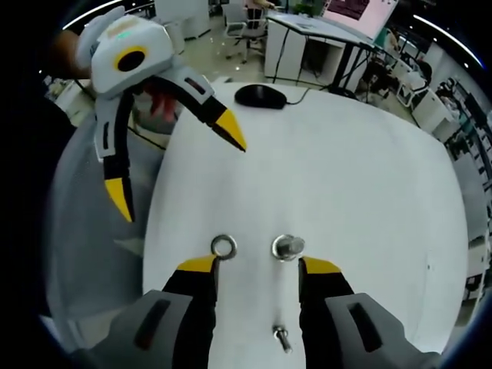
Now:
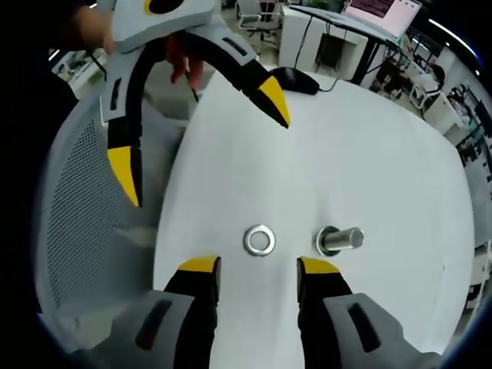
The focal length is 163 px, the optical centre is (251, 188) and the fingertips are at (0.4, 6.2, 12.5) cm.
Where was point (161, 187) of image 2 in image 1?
[147, 199]
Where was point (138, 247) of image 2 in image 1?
[133, 255]
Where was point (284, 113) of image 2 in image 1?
[240, 140]
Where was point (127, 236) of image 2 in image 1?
[123, 245]
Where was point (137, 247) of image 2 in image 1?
[133, 255]
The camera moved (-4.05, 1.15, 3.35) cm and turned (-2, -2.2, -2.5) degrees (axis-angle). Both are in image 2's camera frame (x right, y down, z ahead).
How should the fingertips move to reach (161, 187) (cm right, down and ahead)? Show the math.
Match in image 1: (147, 199)
Lens distortion: too large to triangulate
Depth by eye ≈ 20.5 cm
Right of the camera ≈ -12.6 cm
Down from the camera ≈ -0.1 cm
Offset = (right, down, depth) - fingertips = (-12.6, -0.1, 20.5) - (0.4, 6.2, 12.5) = (-13.0, -6.3, 8.0) cm
Between the fingers? no
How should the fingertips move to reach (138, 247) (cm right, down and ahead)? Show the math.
Match in image 1: (133, 255)
Lens distortion: too large to triangulate
Depth by eye ≈ 16.3 cm
Right of the camera ≈ -14.5 cm
Down from the camera ≈ 7.6 cm
Offset = (right, down, depth) - fingertips = (-14.5, 7.6, 16.3) - (0.4, 6.2, 12.5) = (-14.9, 1.4, 3.8) cm
Between the fingers? no
